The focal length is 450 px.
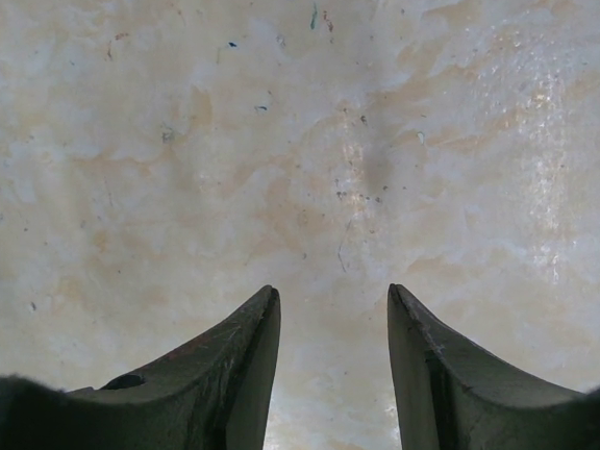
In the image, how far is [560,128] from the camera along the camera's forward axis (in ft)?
0.665

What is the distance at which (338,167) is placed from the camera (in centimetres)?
23.9

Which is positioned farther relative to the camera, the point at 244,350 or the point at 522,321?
the point at 522,321

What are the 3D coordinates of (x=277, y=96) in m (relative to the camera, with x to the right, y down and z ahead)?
(-0.011, -0.066, 0.235)

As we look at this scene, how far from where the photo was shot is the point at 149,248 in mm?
288

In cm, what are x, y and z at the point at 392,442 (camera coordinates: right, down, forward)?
(6.1, 14.3, 28.9)

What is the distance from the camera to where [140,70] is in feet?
0.824

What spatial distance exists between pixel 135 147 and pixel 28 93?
0.070 metres

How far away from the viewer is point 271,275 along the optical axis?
0.271m

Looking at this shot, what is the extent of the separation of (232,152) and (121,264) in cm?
11.0

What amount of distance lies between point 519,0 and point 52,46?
0.795 feet

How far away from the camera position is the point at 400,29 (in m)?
0.209

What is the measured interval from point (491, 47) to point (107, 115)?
0.207 m

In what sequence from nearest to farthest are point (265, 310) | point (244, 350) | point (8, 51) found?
point (244, 350) < point (265, 310) < point (8, 51)

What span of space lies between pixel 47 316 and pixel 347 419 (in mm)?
220

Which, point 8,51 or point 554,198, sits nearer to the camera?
point 554,198

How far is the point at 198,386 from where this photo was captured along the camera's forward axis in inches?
2.78

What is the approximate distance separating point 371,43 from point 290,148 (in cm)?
6.7

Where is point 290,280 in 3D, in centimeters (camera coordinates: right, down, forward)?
(-0.5, 3.3, 26.9)

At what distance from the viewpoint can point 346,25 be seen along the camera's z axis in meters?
0.215

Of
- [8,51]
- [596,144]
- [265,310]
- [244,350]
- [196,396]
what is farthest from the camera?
[8,51]

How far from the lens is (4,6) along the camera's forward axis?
261mm

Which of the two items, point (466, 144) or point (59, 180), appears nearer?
point (466, 144)
